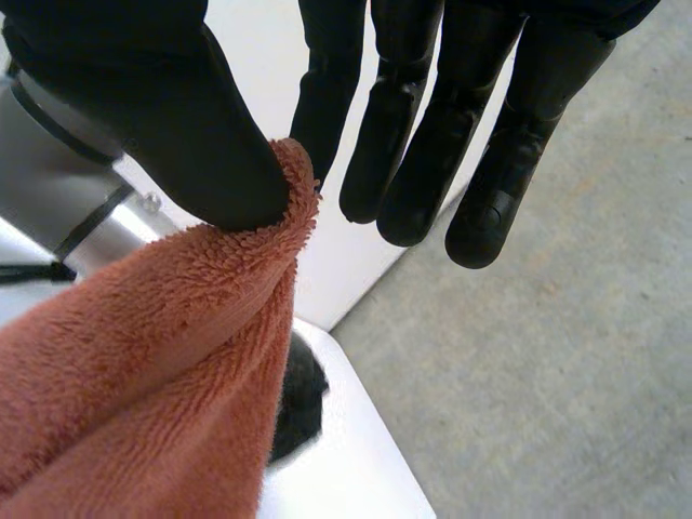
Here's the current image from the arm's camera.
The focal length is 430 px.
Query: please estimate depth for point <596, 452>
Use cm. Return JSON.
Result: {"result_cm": 60.7}
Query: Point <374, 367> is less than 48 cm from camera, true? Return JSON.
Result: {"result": false}
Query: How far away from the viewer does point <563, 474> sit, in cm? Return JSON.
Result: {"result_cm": 62.1}
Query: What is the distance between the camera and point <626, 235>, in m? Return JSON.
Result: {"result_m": 0.706}
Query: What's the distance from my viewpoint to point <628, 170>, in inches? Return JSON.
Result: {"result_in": 29.5}
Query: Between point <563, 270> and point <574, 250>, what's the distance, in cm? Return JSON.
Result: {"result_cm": 4.2}
